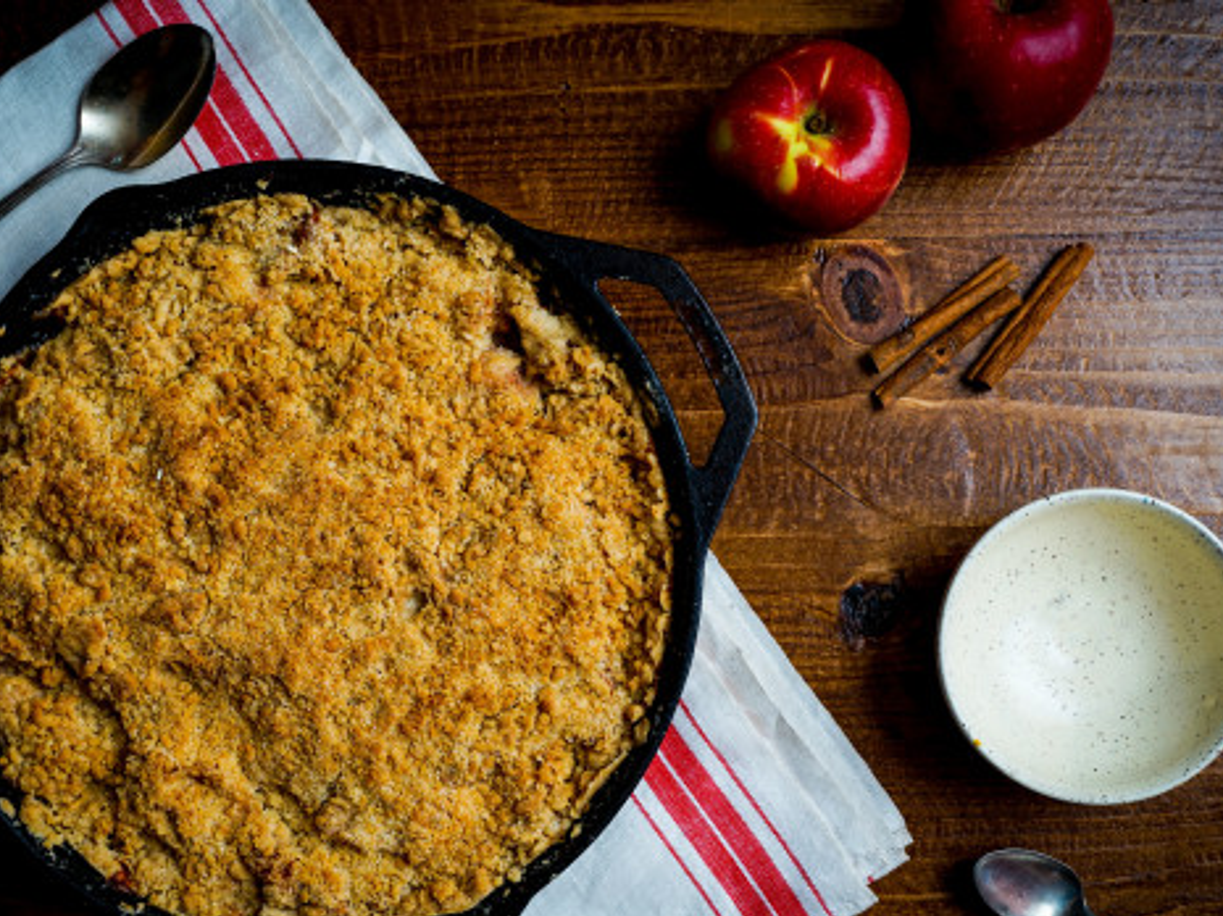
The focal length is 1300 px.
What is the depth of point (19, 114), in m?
0.54
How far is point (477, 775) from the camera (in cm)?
47.4
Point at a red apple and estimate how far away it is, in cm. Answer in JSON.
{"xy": [814, 135], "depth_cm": 51.5}
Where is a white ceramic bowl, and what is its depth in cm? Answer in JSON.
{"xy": [1100, 646], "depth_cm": 54.0}
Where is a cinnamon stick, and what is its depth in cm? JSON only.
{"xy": [942, 314], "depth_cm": 54.5}
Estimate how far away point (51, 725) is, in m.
0.46
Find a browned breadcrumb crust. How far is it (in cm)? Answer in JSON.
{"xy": [309, 569], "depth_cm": 46.6}
